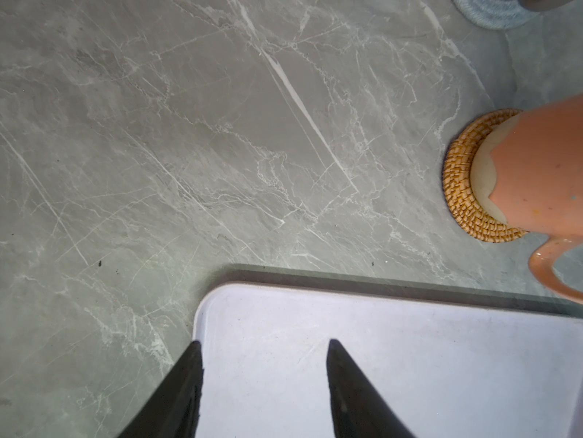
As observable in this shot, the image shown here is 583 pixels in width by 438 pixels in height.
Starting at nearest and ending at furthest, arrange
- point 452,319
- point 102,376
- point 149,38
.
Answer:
point 149,38, point 102,376, point 452,319

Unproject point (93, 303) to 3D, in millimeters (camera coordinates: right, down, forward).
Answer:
(-170, 68, 194)

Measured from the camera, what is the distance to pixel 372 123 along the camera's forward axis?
0.215 meters

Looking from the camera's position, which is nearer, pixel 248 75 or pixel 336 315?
pixel 248 75

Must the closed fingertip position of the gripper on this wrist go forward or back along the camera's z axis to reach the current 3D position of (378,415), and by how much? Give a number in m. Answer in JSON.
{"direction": "back", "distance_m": 0.031}

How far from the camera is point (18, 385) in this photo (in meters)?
0.192

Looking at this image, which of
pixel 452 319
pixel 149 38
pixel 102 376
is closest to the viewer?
pixel 149 38

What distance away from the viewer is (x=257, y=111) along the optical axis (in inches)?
7.84

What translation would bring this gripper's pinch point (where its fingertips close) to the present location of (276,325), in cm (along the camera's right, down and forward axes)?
(-0.5, 3.9, 12.3)

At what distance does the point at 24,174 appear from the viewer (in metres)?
0.175

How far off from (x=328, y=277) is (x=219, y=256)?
98 millimetres

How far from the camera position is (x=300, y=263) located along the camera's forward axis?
219 mm

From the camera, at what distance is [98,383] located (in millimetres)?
202

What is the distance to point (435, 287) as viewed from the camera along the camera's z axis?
0.791ft

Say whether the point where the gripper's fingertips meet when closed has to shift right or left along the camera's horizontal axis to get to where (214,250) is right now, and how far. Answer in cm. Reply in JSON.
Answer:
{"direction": "left", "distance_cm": 5.7}

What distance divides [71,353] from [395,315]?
289 millimetres

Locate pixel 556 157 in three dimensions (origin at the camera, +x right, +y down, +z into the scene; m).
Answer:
(0.152, -0.034, 0.159)

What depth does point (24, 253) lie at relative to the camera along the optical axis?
0.181m

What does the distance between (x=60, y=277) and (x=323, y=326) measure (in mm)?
230

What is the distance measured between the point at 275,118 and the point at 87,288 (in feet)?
0.683

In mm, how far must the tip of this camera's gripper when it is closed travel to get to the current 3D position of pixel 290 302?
124

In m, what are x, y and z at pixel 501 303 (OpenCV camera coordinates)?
(0.195, 0.074, 0.253)

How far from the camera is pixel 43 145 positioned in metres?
0.175

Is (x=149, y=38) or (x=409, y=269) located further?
(x=409, y=269)

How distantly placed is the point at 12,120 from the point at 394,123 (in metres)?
0.310

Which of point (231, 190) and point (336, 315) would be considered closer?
point (231, 190)

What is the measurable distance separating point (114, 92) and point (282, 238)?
0.175 metres
